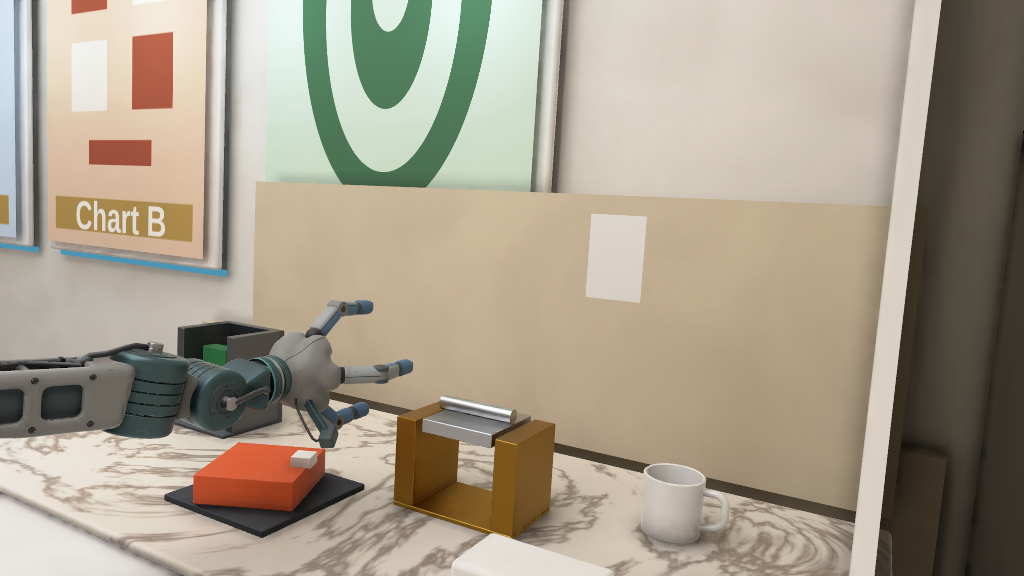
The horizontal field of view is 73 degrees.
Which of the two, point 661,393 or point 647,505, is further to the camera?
point 661,393

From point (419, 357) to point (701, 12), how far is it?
0.903 m

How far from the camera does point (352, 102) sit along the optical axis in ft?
5.375

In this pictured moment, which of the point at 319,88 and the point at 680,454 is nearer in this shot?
the point at 680,454

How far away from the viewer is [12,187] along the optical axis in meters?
2.384

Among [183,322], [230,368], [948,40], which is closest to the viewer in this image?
[230,368]

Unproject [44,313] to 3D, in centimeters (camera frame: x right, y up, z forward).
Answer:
(-167.1, -9.1, 245.3)

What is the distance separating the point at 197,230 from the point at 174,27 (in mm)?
574

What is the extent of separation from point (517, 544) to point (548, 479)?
0.226 metres

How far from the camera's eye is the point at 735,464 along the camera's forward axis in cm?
119.4

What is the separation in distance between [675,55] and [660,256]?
0.408 metres

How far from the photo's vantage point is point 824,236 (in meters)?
1.105

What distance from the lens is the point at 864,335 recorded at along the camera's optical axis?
42.77 inches

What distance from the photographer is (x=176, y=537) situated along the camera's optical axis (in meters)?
0.876

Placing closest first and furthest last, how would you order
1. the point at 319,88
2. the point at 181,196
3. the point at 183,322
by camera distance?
the point at 319,88 < the point at 181,196 < the point at 183,322

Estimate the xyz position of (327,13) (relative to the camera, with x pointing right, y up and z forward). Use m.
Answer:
(-0.446, 0.664, 1.659)

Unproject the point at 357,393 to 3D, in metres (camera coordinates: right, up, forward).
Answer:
(-0.360, -0.246, 1.599)

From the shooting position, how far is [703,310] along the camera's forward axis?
120.5 cm

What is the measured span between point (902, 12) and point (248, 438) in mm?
1359

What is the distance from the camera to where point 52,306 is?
95.49 inches

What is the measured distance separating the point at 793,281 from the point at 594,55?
0.618 m

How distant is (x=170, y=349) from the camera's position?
6.969 feet

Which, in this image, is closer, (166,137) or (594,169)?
(594,169)
